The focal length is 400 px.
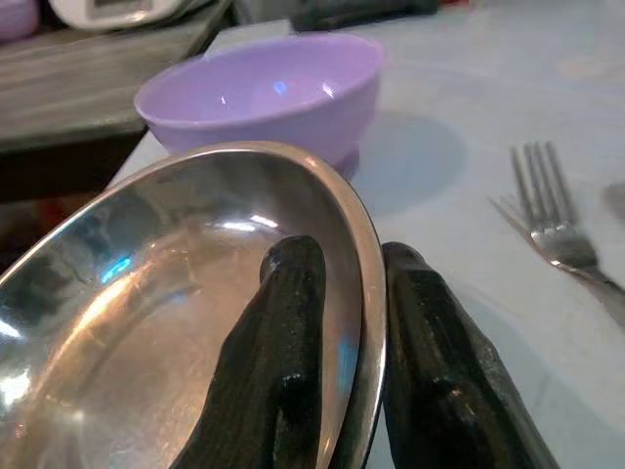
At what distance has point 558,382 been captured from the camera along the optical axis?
0.405ft

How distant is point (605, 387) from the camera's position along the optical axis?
0.392 ft

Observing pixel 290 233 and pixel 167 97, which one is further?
pixel 167 97

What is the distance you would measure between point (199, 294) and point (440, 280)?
0.356 ft

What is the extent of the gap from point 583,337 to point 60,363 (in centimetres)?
19.1

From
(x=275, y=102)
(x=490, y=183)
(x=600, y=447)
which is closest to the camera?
(x=600, y=447)

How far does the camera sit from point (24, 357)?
5.93 inches

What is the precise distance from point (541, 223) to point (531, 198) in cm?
1.7

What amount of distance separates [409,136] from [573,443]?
0.187 m

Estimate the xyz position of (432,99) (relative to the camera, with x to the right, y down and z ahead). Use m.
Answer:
(0.087, -0.094, 0.290)

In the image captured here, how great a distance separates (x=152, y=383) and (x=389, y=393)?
10.2 cm

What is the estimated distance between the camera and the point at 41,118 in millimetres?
403

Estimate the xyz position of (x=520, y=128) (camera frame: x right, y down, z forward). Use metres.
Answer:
(0.125, -0.060, 0.239)

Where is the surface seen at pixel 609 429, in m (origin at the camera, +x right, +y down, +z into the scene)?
(0.083, 0.057, 0.112)

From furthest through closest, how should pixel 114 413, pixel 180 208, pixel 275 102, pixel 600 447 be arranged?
pixel 275 102
pixel 180 208
pixel 114 413
pixel 600 447

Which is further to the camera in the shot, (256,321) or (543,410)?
(543,410)

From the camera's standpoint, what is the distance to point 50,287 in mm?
158

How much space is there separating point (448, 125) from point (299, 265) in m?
0.212

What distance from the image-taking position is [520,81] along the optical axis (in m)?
0.291

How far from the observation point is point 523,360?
13.1cm

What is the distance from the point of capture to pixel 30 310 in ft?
0.505

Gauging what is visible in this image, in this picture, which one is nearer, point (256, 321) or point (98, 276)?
point (256, 321)

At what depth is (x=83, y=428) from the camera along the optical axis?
0.441ft
